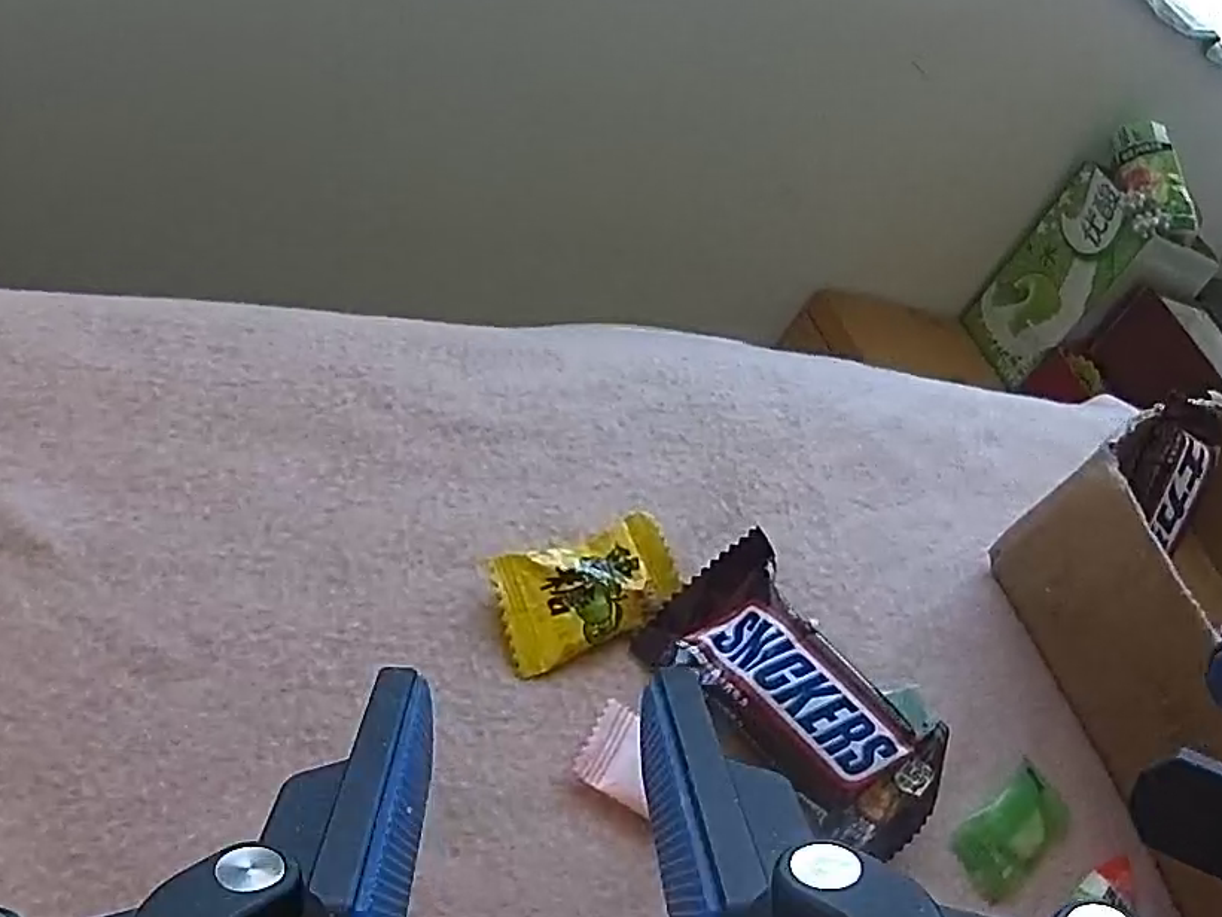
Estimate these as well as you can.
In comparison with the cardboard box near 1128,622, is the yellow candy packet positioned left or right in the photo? left
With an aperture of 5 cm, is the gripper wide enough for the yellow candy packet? yes
